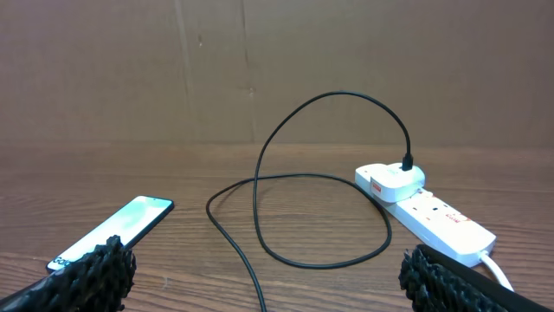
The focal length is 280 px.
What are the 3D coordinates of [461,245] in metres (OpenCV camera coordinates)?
(0.202, 0.098, 0.300)

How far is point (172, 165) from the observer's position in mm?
573

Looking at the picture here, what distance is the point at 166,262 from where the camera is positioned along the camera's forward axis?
34.0 centimetres

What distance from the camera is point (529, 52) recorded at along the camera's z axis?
0.49 metres

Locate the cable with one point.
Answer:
(286, 185)

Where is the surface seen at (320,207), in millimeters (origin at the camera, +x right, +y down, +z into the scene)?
(69, 78, 418)

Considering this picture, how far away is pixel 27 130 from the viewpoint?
2.493ft

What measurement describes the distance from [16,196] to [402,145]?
74.9cm

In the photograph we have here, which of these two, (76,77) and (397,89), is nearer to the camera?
(397,89)

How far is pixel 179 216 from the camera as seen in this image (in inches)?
16.54

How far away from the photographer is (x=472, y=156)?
53.1 cm

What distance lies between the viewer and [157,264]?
13.31 inches

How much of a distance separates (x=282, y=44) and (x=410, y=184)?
36.2 centimetres

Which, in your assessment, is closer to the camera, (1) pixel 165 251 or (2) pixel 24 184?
(1) pixel 165 251

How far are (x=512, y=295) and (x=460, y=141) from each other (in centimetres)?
61.3

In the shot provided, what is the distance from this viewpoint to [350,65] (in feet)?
1.83

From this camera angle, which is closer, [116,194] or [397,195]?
[397,195]

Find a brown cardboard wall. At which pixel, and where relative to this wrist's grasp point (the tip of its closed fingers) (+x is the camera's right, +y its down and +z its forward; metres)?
[277, 69], offset (0.006, -0.211, 0.489)

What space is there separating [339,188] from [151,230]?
29.3cm
